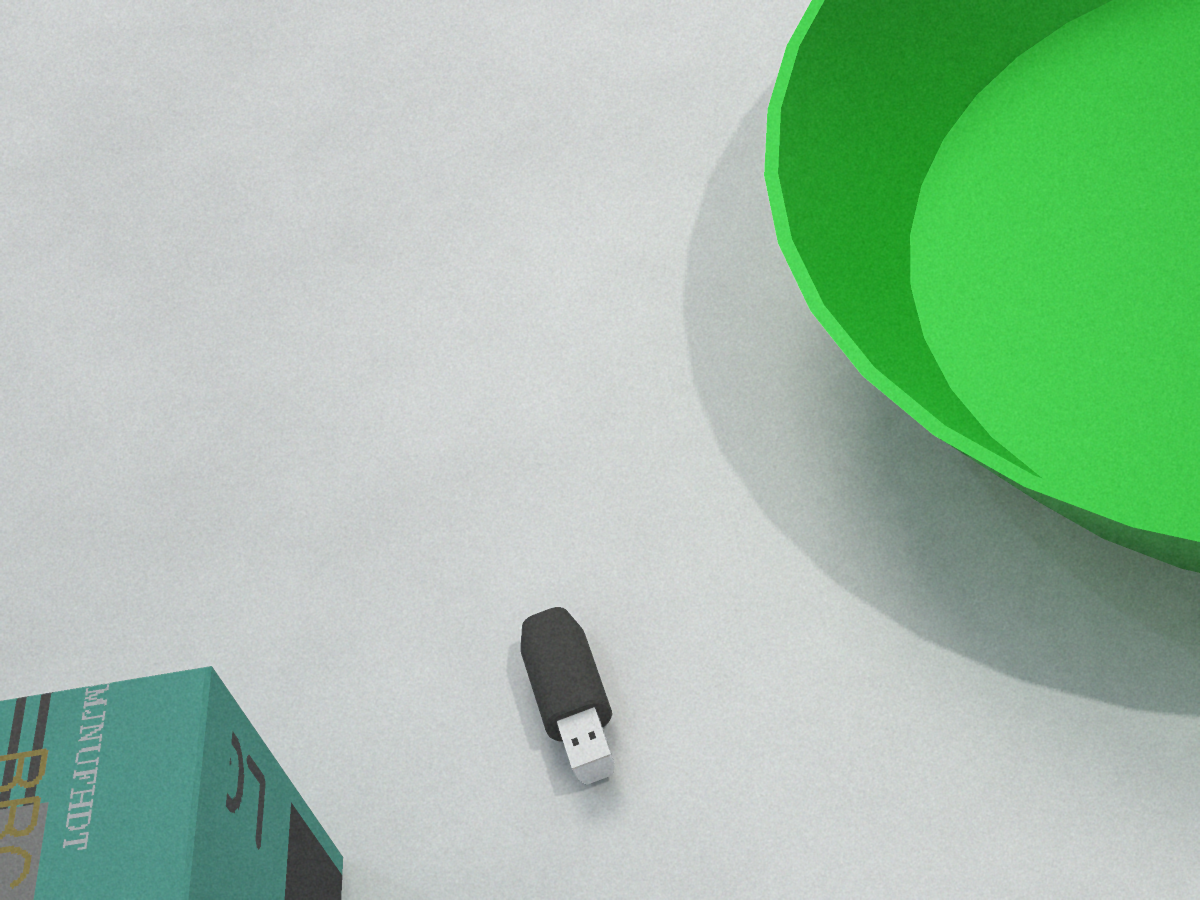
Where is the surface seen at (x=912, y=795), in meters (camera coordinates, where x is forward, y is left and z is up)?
(0.379, -0.059, -0.065)

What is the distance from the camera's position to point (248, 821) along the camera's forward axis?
0.348m

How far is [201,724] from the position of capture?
33.6 centimetres

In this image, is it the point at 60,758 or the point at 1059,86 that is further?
the point at 1059,86

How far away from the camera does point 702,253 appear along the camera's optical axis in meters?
0.481

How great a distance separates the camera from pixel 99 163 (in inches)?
21.85

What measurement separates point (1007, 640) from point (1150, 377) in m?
0.069

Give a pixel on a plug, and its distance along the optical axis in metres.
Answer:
(568, 690), 0.398 metres

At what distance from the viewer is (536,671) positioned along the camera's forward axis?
403 millimetres

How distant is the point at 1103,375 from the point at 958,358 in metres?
0.031

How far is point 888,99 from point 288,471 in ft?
0.542

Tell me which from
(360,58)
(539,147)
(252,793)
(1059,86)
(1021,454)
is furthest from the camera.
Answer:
(360,58)

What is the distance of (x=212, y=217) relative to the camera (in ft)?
1.738

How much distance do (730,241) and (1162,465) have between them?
0.404 feet

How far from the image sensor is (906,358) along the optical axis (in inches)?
16.58

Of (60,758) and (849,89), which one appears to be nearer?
(60,758)

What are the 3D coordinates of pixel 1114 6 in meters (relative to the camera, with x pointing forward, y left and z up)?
(0.497, -0.128, 0.110)

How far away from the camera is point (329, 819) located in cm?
40.5
